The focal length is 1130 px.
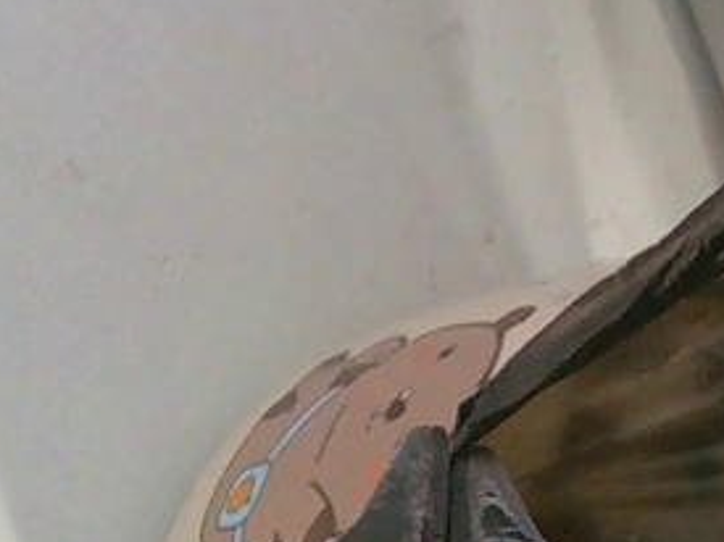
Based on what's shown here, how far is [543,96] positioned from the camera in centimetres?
41.3

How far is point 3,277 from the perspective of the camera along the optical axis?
0.956 ft

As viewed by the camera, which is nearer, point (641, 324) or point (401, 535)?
point (401, 535)

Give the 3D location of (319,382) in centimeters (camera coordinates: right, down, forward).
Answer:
(-1.0, 2.8, 28.5)

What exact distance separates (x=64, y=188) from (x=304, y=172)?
75 mm

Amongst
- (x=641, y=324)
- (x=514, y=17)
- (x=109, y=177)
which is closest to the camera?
(x=641, y=324)

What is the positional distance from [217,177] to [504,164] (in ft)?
0.372

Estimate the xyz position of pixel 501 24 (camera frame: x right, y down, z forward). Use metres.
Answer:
(0.051, -0.088, 0.406)

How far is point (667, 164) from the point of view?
1.479 ft

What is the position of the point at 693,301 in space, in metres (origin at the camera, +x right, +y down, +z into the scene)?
(0.043, 0.004, 0.144)

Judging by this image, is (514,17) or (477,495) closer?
(477,495)

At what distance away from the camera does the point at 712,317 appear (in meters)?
0.143

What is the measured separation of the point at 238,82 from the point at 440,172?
0.078 metres

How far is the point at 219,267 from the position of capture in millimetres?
327

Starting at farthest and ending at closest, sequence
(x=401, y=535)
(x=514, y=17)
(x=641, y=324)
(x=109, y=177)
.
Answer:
(x=514, y=17) > (x=109, y=177) > (x=641, y=324) > (x=401, y=535)

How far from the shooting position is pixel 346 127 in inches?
14.14

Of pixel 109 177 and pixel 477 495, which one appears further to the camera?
pixel 109 177

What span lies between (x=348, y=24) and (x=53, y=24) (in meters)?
0.097

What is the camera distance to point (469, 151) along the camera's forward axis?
0.389 meters

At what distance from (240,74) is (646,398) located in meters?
0.221

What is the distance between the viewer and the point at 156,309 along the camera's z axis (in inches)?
12.36

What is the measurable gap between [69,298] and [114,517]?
2.29 inches

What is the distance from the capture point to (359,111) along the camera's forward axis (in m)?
0.364
